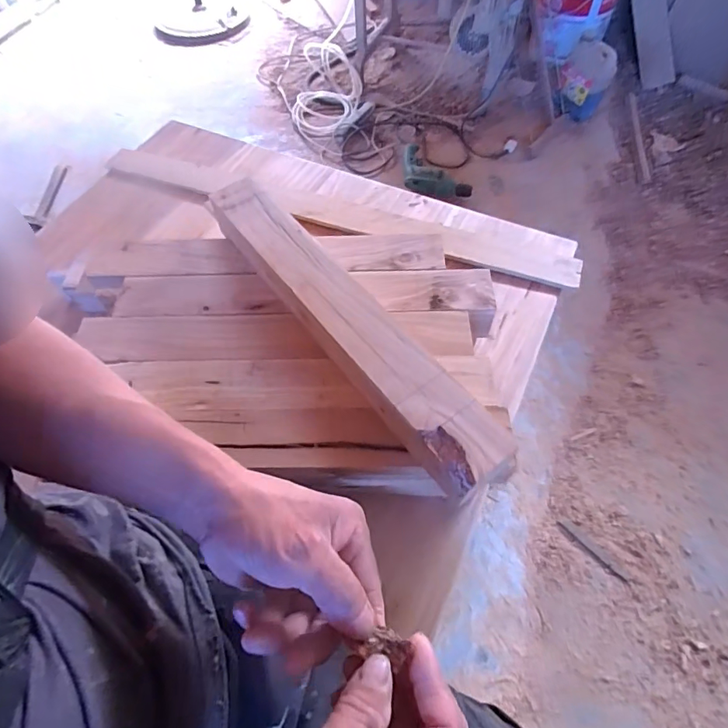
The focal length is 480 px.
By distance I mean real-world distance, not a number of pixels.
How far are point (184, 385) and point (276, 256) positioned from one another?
163mm

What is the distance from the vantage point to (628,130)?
1733 millimetres

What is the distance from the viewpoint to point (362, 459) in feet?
1.448

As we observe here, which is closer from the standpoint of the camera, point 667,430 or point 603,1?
point 667,430

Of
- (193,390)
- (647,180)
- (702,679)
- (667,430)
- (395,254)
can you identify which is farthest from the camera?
(647,180)

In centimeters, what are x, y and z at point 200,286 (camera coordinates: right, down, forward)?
(-19.2, -9.2, 55.4)

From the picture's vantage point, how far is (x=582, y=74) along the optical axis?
5.350ft

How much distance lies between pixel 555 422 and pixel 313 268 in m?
0.877

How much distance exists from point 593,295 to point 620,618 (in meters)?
0.829

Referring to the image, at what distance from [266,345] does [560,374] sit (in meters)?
0.933

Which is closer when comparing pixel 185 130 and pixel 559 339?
pixel 185 130

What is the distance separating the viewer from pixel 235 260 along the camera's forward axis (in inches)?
22.40

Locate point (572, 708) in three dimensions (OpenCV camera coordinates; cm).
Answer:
(38.8, 64.2, 91.8)

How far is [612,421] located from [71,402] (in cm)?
120.7

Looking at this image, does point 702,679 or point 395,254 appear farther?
point 702,679

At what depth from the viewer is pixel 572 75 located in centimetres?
164.5

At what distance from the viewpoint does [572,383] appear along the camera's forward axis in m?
1.219

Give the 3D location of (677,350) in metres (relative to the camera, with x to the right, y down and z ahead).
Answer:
(0.854, -0.040, 1.297)

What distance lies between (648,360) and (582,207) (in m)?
0.558

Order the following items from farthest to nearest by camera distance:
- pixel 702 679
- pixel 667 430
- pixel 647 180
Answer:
pixel 647 180, pixel 667 430, pixel 702 679

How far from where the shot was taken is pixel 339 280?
0.475 metres

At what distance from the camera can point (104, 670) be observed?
0.915 ft

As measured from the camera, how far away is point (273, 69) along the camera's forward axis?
82.57 inches
